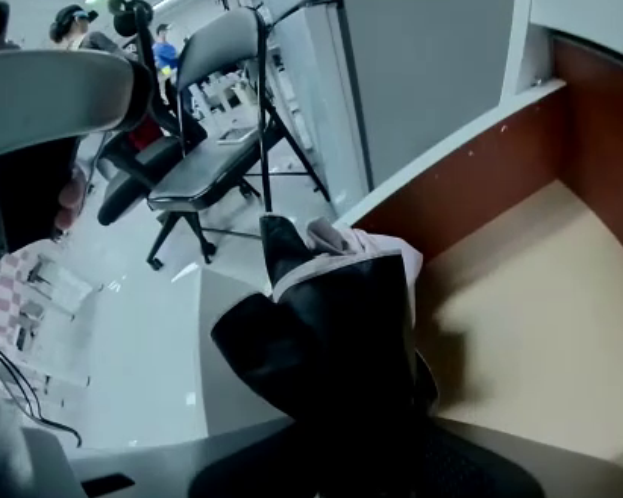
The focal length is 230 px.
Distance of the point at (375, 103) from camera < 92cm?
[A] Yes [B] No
A
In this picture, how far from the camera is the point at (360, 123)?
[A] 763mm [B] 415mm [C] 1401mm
B
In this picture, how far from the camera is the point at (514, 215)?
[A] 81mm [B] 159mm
B
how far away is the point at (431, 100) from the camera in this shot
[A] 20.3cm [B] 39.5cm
B
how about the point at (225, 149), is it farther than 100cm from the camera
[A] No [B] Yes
A
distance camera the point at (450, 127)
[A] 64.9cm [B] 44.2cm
B
